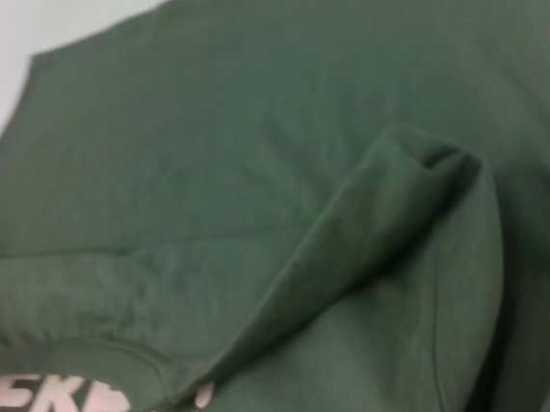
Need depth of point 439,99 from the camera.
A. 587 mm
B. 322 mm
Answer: B
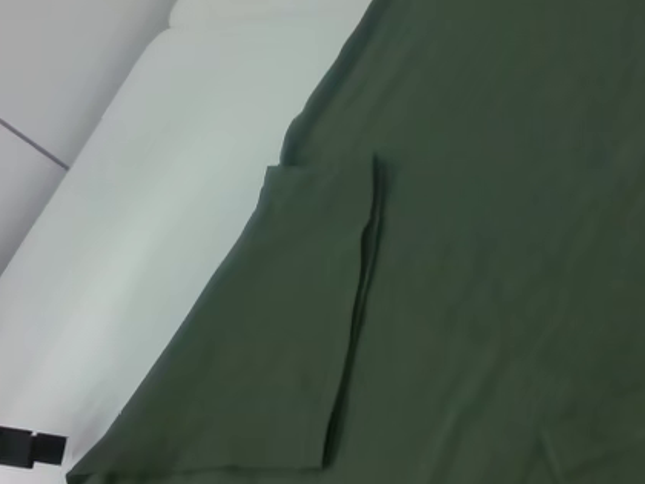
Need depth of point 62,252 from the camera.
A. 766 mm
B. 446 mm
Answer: A
